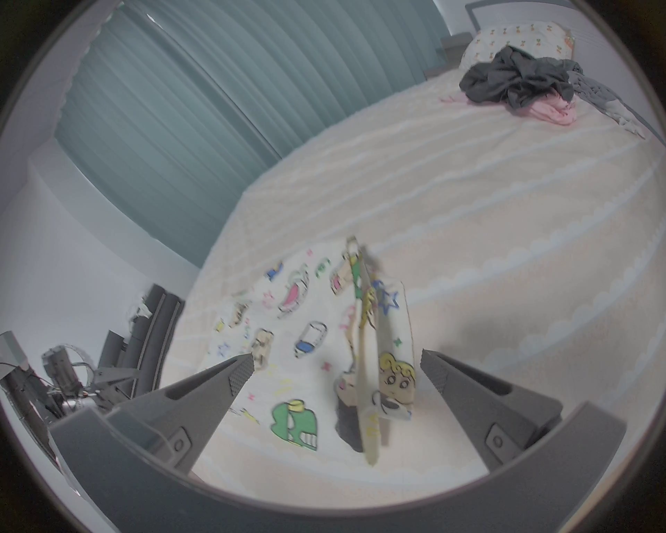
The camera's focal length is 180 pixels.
Query: Determine whether the spot at (x=216, y=369) is positioned at a distance of less than 5 inches from the camera.
Result: yes
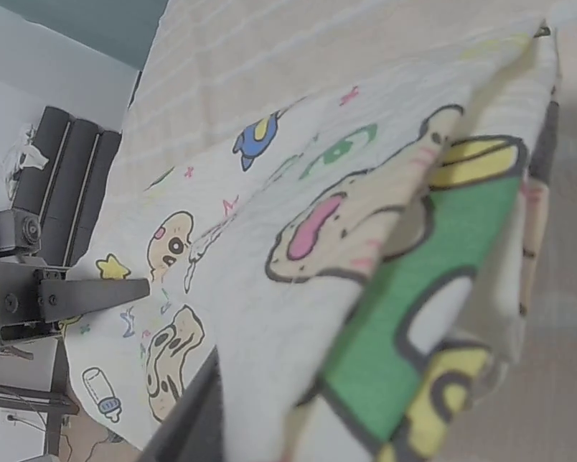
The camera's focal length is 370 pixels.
Query: Determine whether the spot at (x=44, y=357) is positioned at a distance of less than 140 inches from the camera.
Result: yes
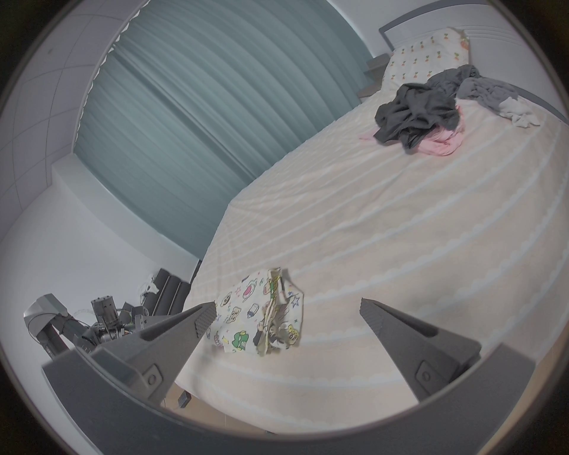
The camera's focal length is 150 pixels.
Query: Determine whether the spot at (x=372, y=252) is positioned at a distance of less than 19 inches from the camera.
Result: yes
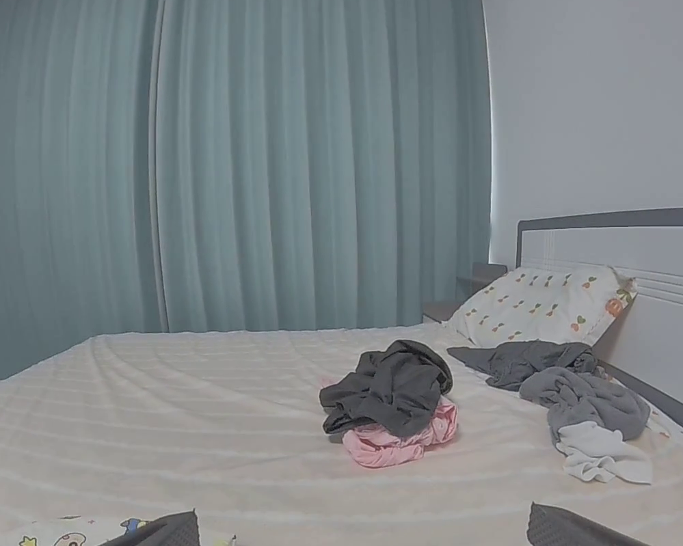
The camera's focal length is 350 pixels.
Query: Determine whether the spot at (x=463, y=216) is positioned at a distance of less than 200 inches from the camera.
Result: yes
